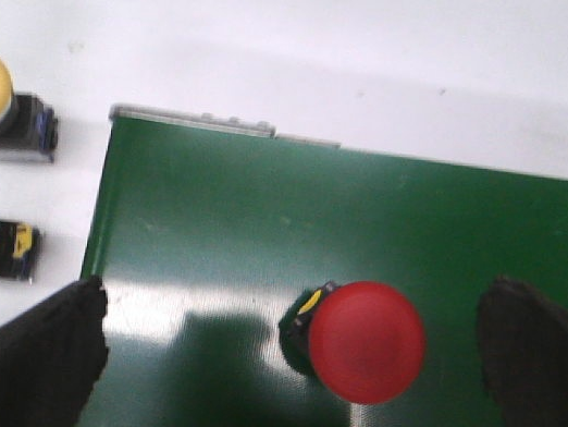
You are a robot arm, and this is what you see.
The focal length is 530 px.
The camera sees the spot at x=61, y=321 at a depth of 3.6 in.
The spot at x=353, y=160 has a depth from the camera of 10.2 in.
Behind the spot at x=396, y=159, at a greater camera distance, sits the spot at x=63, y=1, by 3.1 in.
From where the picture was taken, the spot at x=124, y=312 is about 9.4 in away.
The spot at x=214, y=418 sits 9.2 in from the camera.
